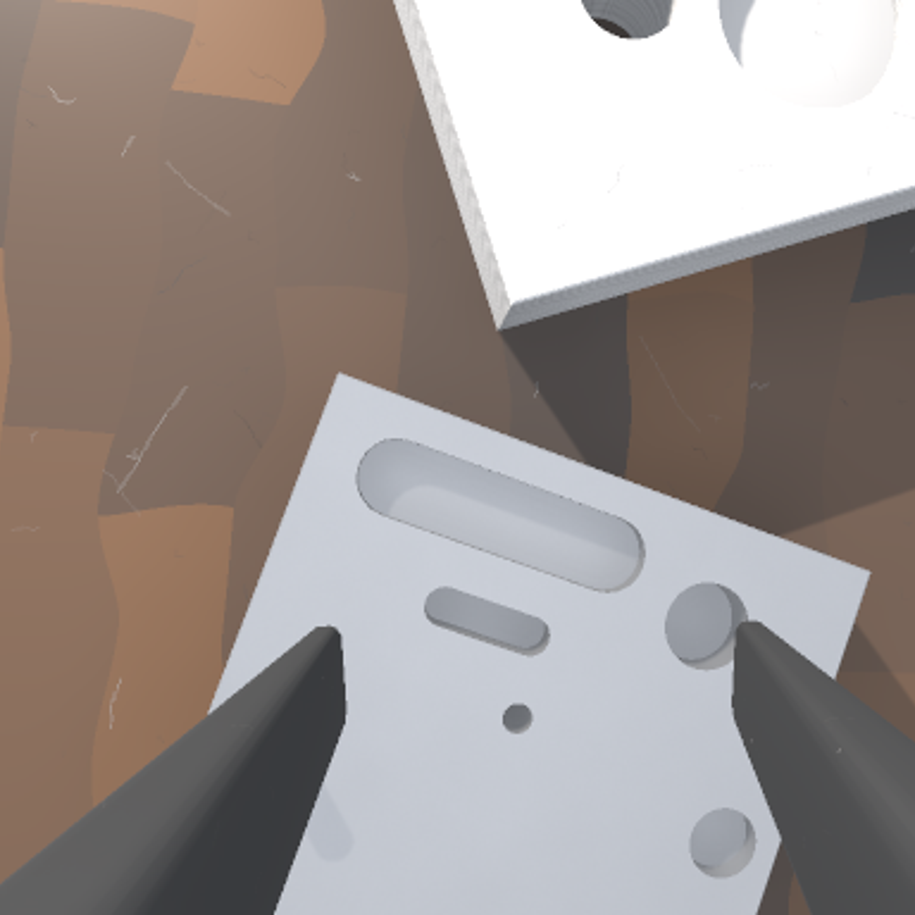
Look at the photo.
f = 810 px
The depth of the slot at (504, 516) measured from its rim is 5 millimetres.
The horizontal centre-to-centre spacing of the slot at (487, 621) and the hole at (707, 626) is 48 millimetres.
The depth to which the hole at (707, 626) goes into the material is 10 millimetres.
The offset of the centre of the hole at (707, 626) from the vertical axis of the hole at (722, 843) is 48 millimetres.
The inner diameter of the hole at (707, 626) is 19 millimetres.
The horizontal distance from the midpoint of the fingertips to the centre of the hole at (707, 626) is 43 millimetres.
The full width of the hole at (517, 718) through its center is 6 millimetres.
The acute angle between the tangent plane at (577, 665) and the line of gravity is 90°.
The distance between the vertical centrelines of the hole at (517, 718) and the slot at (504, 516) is 43 millimetres.
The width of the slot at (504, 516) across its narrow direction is 17 millimetres.
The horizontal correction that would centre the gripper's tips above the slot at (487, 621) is 5 millimetres.
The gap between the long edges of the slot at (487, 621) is 9 millimetres.
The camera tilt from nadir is 2°.
